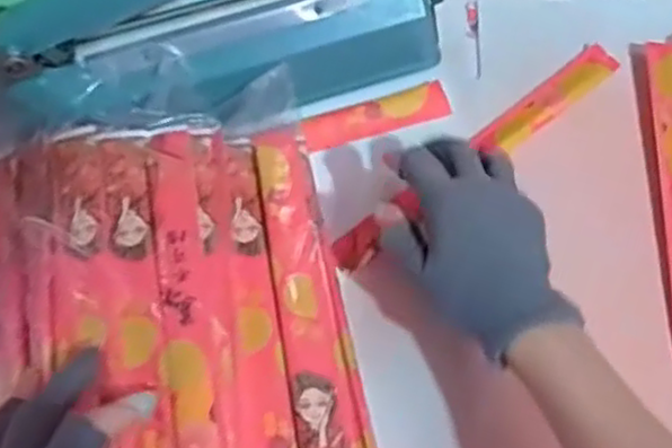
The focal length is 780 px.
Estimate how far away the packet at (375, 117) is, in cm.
58.5
